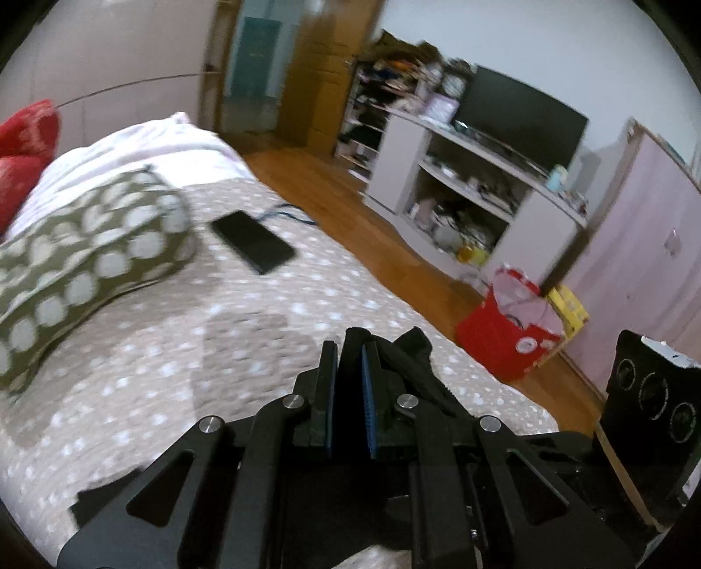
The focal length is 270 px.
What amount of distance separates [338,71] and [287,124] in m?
0.990

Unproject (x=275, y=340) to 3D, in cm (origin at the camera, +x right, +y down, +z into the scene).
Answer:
(-7.9, 6.0, 28.8)

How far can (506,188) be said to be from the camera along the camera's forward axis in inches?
50.60

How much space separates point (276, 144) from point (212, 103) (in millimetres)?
844

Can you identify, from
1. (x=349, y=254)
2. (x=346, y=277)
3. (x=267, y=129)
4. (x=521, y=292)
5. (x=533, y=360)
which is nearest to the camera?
(x=346, y=277)

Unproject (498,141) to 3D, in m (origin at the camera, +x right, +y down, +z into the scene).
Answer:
(0.907, -0.868, 1.257)

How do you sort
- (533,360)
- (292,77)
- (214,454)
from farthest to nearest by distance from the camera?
(292,77) → (533,360) → (214,454)

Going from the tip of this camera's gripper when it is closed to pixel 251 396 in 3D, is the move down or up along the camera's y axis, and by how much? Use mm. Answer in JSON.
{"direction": "down", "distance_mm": 73}

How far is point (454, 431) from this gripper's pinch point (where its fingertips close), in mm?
69

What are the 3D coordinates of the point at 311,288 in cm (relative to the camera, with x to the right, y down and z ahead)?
(-4.7, 0.2, 35.5)

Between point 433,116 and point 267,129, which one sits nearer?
point 433,116

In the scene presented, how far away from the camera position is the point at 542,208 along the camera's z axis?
954 mm

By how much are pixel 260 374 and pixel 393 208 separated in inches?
59.94

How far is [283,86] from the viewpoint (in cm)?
244.5

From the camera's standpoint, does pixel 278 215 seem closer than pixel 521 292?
Yes

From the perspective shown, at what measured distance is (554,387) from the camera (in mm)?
1033

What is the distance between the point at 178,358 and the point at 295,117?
9.806ft

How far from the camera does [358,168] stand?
216.7 centimetres

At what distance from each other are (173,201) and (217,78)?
2499 mm

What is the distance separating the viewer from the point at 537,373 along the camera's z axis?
1084 mm

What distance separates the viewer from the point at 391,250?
1.496 meters

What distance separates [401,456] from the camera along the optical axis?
6.6 cm

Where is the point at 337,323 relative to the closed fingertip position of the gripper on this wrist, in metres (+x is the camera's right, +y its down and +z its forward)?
(-0.011, 0.009, 0.189)

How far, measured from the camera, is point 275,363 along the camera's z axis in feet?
0.881

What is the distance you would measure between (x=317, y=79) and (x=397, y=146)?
1.498 metres

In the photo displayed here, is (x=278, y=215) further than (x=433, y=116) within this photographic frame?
No

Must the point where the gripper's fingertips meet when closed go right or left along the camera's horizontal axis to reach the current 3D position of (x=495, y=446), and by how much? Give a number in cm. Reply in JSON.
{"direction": "right", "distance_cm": 4.1}
